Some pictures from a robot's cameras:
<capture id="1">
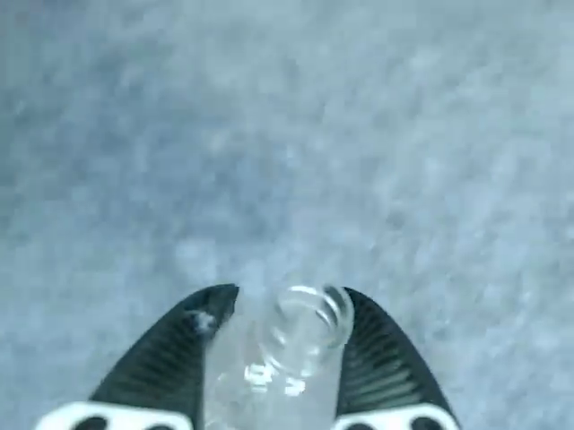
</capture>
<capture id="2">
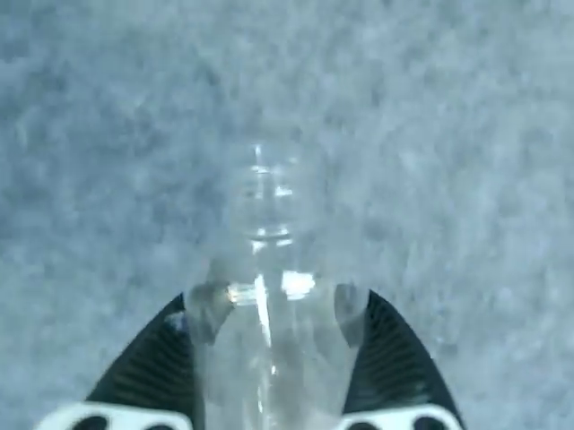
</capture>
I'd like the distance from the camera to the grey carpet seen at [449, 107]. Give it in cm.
11.8

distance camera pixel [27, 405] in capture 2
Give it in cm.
15.0

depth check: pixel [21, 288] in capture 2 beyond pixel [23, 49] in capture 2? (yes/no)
yes

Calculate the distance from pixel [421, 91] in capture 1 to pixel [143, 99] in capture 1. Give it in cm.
9.8

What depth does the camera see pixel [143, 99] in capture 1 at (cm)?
13.9

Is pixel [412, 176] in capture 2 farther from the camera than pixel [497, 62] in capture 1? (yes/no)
no

